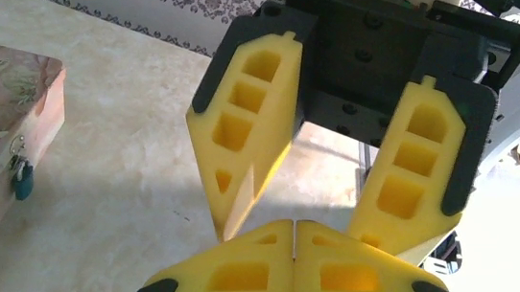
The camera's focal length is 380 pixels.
From the pink tin at (18, 101), is the gripper toward the left or right edge of the image?
Answer:
Right
As seen in the picture, which way should the gripper move horizontally to make room between itself and the padlock at (21, 178)?
Answer:
Right
Quick one: in the image, is the pink tin at (18, 101) down or up from the padlock at (21, 178)?
Answer:
Up
Would the fingertips go beyond being level with the padlock at (21, 178) if the gripper moved 50 centimetres the way it points?
Answer:
Yes
If the gripper moves 10 centimetres forward, will its fingertips overshoot the pink tin at (18, 101)?
Answer:
No
